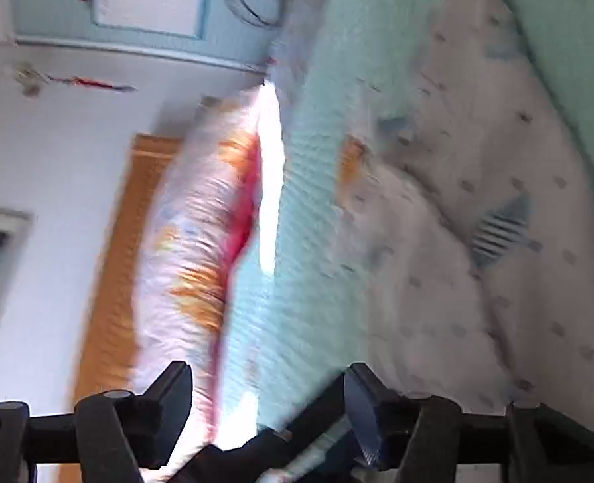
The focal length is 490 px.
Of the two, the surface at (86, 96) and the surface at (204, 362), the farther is the surface at (86, 96).
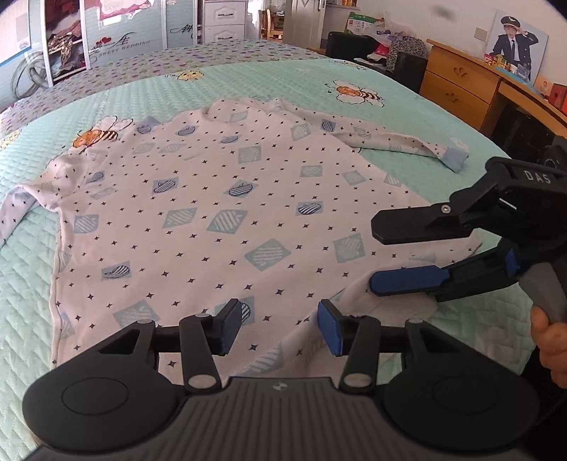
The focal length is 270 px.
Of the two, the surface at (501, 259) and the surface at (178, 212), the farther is the surface at (178, 212).
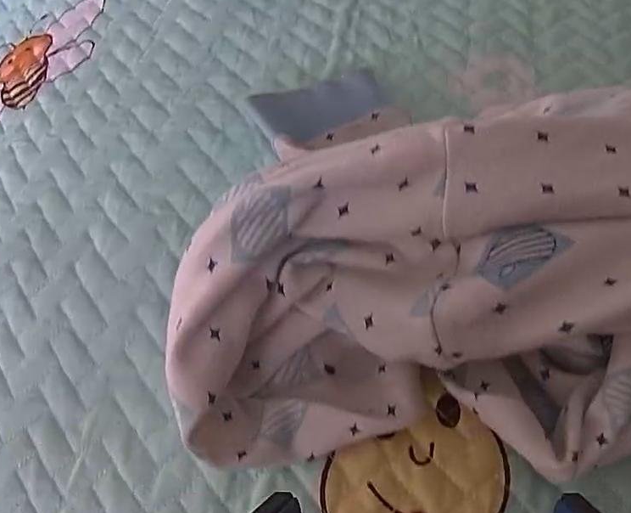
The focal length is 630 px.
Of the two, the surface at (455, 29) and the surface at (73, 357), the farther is the surface at (455, 29).
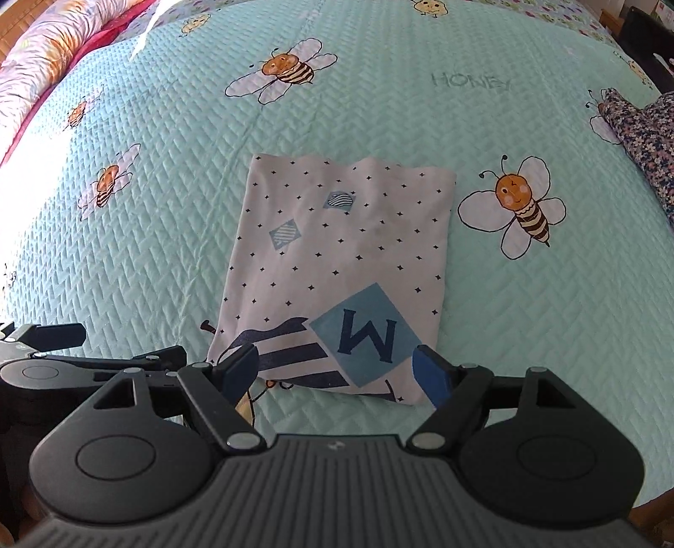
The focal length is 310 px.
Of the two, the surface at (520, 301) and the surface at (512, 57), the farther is the surface at (512, 57).
